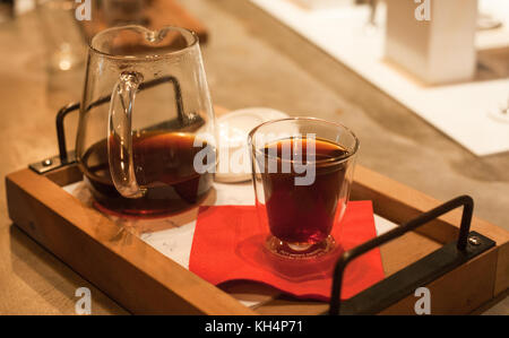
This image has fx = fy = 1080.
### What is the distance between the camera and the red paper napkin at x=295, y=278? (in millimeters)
745

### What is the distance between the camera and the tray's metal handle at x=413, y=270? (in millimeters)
725

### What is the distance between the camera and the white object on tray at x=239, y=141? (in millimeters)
907

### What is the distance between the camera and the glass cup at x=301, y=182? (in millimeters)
741

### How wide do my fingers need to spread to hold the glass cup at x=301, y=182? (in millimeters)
68

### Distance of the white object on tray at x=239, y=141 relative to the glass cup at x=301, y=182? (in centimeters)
17.5

